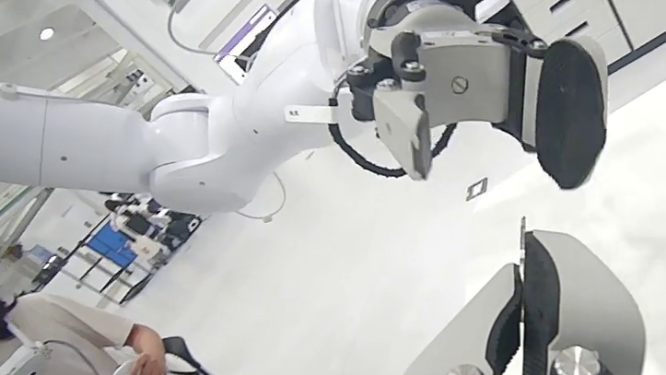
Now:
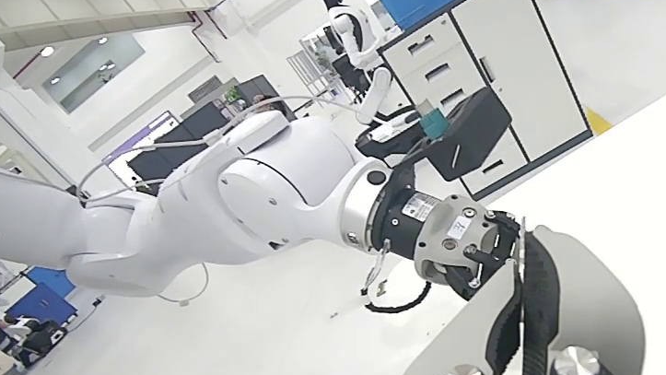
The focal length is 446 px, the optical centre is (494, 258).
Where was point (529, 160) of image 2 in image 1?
[633, 48]
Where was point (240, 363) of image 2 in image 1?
[345, 259]
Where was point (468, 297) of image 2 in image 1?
hidden
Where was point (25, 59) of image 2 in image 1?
out of view
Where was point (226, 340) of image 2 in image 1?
[331, 237]
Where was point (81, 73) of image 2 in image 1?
out of view
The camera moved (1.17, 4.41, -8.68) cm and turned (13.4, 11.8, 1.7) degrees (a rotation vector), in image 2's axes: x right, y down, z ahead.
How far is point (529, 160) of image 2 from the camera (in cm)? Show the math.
Same point in image 1: (633, 48)
Lens distortion: small
Corrected for the turn = (633, 48) rotated by (-13.4, -11.8, -1.7) degrees = (526, 168)
Disparity in y = 168 - 160 = 8 px, too small to triangulate
Depth by eye ≈ 260.8 cm
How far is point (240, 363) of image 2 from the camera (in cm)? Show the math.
Same point in image 1: (345, 259)
Lens distortion: too large to triangulate
Depth by eye ≈ 264.8 cm
